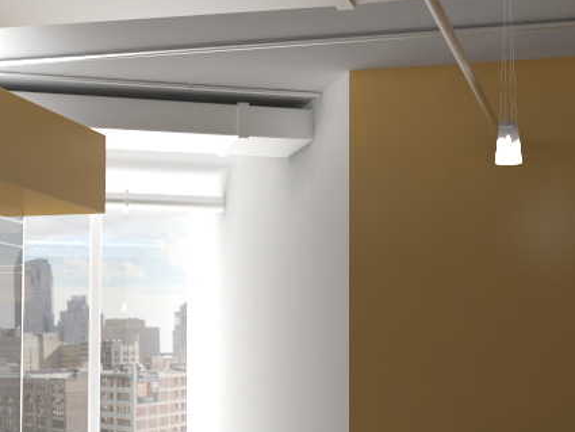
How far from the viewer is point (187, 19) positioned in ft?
29.8

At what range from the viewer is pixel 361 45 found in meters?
9.77

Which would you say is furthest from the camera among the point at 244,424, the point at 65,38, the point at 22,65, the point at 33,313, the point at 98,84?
the point at 33,313

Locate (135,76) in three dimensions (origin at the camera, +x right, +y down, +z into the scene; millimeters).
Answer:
(-1348, -1233, 10831)

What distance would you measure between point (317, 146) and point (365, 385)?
250 centimetres

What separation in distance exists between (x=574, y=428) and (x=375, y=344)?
1.79 metres

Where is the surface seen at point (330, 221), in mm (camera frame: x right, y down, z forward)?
(395, 53, 10954)

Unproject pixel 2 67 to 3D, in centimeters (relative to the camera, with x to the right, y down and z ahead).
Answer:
(-246, -128, 1052)

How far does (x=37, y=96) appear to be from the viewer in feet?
36.2

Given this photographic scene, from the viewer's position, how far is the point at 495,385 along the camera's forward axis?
9892 mm

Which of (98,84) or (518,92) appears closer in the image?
(518,92)

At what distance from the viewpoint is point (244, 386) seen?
46.8ft

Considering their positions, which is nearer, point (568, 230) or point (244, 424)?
point (568, 230)

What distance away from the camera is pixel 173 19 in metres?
9.10

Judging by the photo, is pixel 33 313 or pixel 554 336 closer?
pixel 554 336

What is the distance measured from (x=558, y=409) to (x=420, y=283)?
5.09 ft

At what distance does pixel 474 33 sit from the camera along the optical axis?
920 centimetres

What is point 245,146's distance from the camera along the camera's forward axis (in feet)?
39.4

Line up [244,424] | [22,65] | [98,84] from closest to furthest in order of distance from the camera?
[22,65] → [98,84] → [244,424]

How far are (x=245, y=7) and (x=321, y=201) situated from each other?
430 centimetres

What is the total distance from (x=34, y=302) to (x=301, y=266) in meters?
6.87

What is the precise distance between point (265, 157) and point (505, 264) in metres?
4.24

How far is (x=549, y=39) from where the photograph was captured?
31.4ft
